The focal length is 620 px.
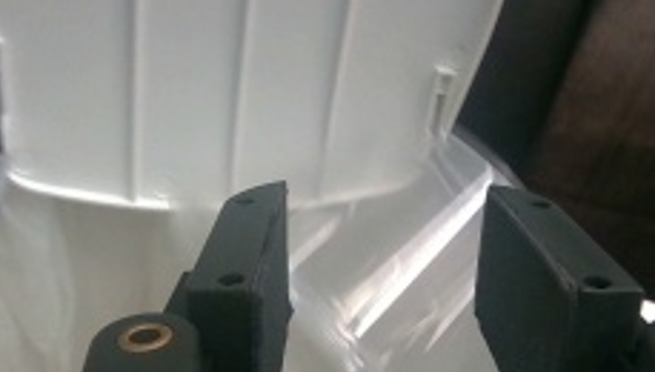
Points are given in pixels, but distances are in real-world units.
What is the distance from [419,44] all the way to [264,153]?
0.211 ft

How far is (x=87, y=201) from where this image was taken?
0.200 m

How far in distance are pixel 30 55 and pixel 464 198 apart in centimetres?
14.3

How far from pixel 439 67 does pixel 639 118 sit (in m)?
1.031

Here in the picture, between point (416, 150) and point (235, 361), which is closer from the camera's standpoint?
point (235, 361)

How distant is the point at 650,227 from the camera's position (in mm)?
1208

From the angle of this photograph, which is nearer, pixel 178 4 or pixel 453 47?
pixel 178 4

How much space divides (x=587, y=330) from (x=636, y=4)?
1.107m

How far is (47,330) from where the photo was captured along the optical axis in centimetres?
22.9

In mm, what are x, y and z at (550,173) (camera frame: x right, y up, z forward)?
(433, 24, 1208)

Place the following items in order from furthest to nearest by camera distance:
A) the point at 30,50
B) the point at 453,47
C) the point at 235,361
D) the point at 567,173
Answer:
the point at 567,173, the point at 453,47, the point at 30,50, the point at 235,361

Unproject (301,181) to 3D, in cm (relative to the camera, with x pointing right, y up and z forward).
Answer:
(-0.9, 0.1, 22.5)

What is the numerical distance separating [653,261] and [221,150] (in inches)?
49.75

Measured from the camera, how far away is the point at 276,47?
0.200m

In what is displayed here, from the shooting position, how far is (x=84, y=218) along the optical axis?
0.205 metres

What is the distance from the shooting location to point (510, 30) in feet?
3.656

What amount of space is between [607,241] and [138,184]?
1226 millimetres

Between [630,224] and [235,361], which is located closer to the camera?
[235,361]

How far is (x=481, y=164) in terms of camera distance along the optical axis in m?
0.222

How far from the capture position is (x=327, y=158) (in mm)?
224

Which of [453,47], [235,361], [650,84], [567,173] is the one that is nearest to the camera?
[235,361]

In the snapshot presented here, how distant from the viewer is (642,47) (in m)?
1.052

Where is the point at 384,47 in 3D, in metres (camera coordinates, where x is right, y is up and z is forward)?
(0.019, 0.046, 0.211)
